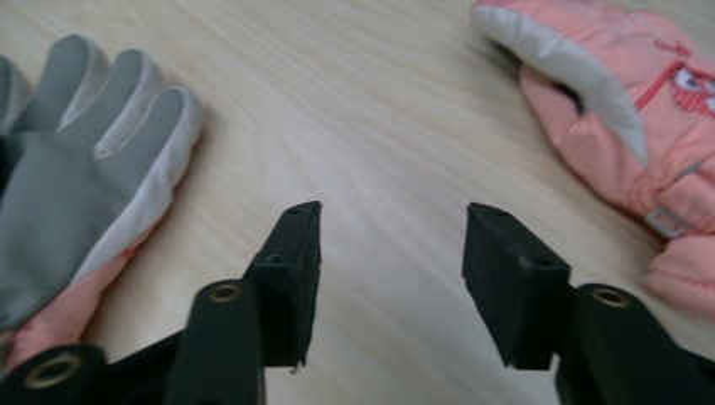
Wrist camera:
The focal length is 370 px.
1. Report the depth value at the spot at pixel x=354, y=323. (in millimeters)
Looks like 156 mm.
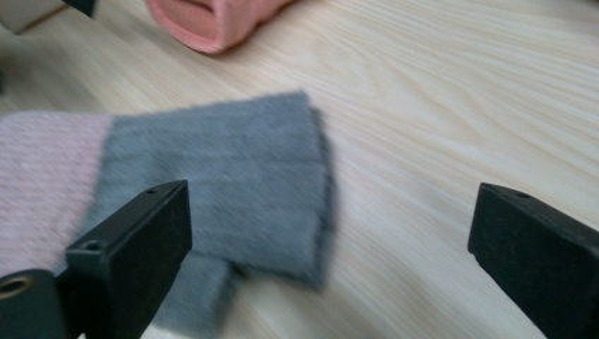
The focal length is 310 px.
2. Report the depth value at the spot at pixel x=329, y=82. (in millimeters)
Looks like 188 mm.
